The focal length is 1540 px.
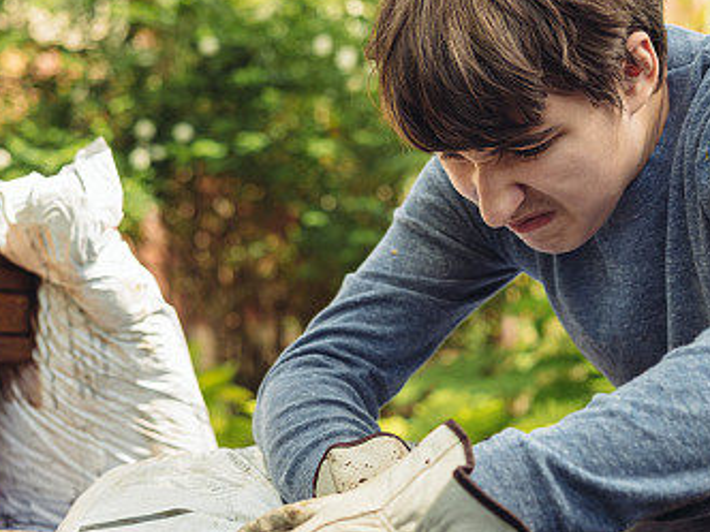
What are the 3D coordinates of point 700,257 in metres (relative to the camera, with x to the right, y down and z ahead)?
(0.44, -0.01, 1.95)

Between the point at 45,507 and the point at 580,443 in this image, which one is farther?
the point at 45,507

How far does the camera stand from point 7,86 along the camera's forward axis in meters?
6.64

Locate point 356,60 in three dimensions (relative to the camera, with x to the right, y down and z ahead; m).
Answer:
(0.01, -0.84, 6.33)

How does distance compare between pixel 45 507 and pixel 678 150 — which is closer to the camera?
pixel 678 150

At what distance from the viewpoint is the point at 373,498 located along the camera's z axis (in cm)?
141

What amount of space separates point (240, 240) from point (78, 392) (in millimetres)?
4182

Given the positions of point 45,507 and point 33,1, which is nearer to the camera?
point 45,507

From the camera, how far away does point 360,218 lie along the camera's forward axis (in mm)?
6383

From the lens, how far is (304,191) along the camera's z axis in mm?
6546

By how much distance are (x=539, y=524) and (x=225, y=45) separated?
5217 mm

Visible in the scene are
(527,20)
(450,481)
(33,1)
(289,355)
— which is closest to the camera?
(450,481)

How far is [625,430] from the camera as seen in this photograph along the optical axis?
56.7 inches

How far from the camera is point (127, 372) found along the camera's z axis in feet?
8.74

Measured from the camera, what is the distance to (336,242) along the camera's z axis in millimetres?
6389

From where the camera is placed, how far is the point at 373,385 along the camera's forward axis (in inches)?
89.3

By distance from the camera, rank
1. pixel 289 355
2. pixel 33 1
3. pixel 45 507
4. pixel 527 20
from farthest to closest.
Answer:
pixel 33 1 > pixel 45 507 > pixel 289 355 > pixel 527 20

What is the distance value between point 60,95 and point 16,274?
13.2 ft

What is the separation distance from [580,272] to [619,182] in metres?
0.21

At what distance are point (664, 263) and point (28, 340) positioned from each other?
1.16 metres

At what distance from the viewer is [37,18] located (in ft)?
22.5

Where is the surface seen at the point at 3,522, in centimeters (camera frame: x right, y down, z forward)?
(-61, 45, 273)

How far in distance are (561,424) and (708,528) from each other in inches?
33.5
